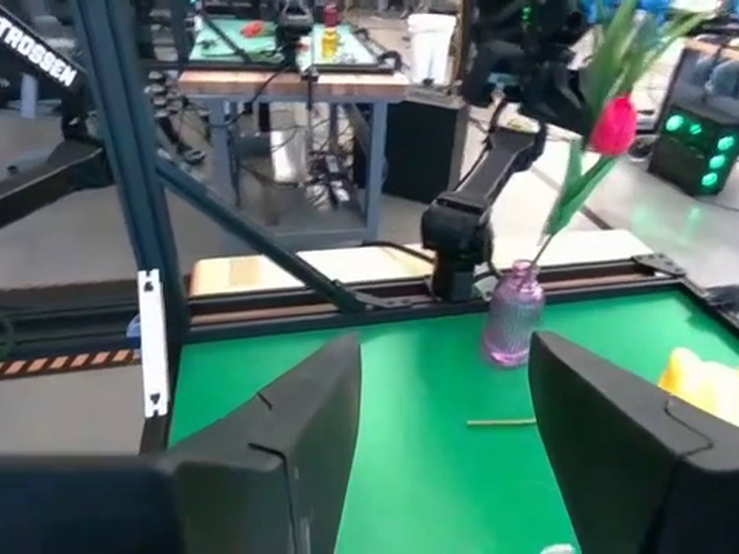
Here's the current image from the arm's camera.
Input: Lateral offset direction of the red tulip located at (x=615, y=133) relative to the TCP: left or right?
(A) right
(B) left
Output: (A) right
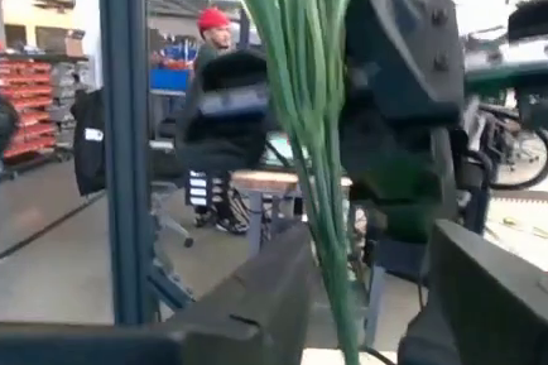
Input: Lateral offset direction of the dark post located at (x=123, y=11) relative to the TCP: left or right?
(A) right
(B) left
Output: (B) left
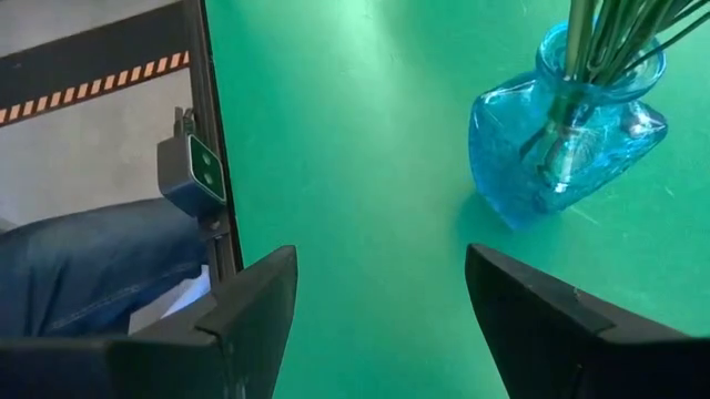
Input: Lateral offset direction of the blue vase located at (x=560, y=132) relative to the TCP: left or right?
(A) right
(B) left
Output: (A) right
